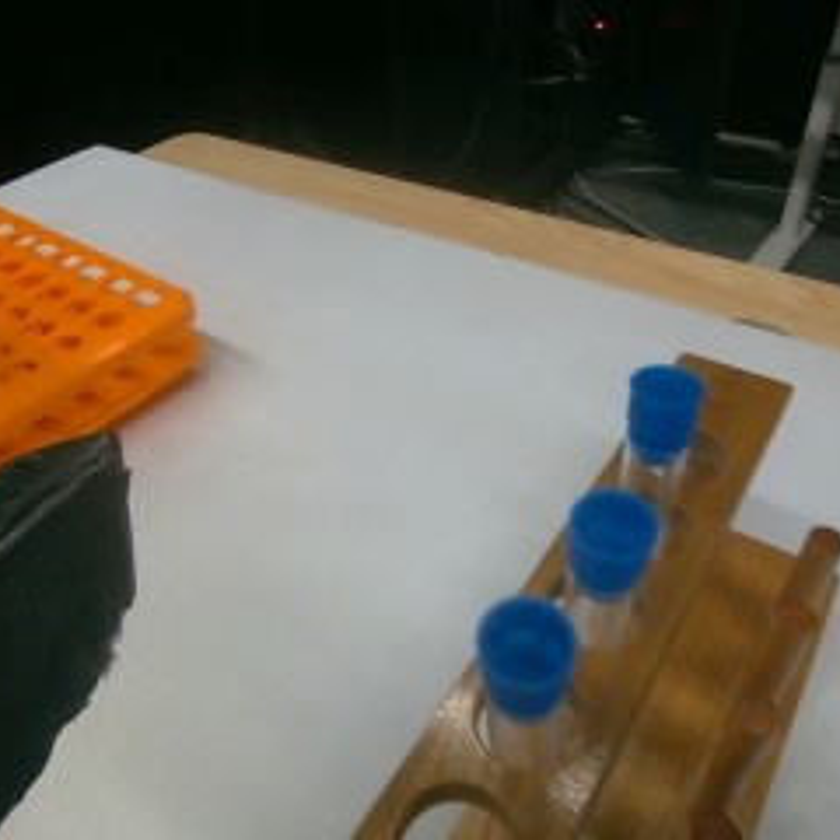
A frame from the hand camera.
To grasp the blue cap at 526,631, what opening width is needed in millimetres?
15 mm
